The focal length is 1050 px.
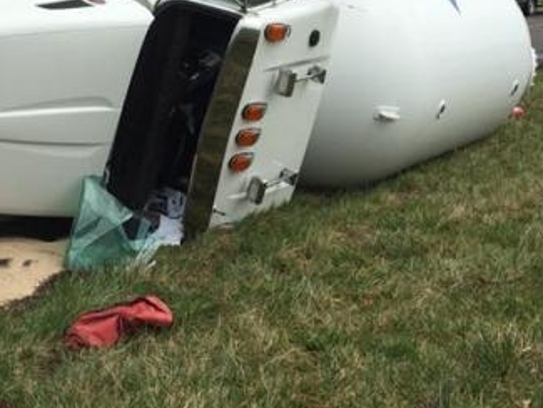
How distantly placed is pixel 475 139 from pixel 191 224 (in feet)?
12.5

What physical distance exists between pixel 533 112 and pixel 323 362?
763cm

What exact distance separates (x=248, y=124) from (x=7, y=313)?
5.64 ft

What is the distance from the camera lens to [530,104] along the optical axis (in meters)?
12.0

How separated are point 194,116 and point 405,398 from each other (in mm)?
2936

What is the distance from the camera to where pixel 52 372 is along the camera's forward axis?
4.20 m

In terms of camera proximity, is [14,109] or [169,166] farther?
[169,166]

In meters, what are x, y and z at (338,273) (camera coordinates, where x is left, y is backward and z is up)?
(-0.34, -5.51, -0.35)

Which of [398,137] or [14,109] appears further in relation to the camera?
[398,137]

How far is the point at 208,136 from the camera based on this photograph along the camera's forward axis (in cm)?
581

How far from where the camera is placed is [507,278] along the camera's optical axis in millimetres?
5354

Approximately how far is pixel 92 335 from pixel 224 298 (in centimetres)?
79

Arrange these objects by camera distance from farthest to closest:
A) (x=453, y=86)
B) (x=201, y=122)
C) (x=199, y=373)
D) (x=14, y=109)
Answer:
1. (x=453, y=86)
2. (x=201, y=122)
3. (x=14, y=109)
4. (x=199, y=373)

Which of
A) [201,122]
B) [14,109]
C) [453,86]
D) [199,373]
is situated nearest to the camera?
[199,373]

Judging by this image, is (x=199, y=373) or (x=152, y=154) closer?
(x=199, y=373)

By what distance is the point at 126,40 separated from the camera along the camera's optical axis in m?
5.76

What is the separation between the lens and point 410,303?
4.99 meters

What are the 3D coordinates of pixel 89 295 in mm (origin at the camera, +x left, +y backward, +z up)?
(854, -4975, -422)

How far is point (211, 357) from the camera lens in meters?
4.29

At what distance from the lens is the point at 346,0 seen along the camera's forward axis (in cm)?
702

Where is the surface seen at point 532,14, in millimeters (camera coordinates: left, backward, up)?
(-8877, -35651, 6461)

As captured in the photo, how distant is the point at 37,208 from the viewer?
231 inches

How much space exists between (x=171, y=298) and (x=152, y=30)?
178 cm
